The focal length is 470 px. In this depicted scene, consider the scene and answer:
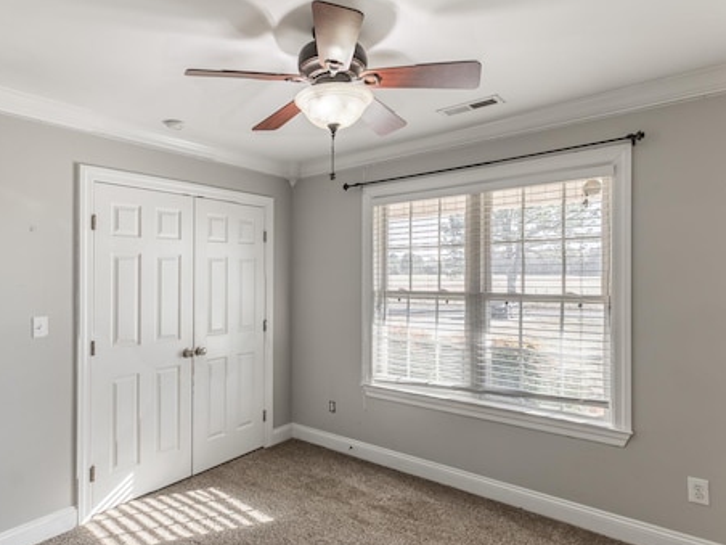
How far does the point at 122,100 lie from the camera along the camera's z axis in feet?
8.48

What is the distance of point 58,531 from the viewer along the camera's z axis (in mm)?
2531

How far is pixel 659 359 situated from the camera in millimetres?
2634

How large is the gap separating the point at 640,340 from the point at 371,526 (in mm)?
1822

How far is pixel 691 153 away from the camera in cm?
259

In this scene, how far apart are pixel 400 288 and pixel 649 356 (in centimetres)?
162

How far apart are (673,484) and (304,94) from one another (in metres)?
2.66

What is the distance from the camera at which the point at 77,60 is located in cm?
210

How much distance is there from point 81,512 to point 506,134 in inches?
138

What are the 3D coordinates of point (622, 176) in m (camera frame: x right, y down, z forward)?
(1.40, -0.52, 2.75)

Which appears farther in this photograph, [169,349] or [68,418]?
[169,349]

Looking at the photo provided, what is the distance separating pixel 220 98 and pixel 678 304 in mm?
2659

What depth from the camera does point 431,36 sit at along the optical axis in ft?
6.73

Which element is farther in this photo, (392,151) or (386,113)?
(392,151)

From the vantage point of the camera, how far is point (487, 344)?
323 centimetres

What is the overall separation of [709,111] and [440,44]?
4.77ft

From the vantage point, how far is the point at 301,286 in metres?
4.21

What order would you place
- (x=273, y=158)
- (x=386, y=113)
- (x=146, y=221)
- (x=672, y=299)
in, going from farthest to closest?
(x=273, y=158) > (x=146, y=221) > (x=672, y=299) > (x=386, y=113)

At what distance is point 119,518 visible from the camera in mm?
2732

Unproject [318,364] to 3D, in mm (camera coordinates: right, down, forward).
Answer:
(-397, 799, 4072)

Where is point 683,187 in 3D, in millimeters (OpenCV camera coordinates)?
(1622, -429, 2599)

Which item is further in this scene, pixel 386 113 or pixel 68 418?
pixel 68 418

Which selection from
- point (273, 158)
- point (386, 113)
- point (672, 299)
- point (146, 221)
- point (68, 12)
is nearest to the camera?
point (68, 12)
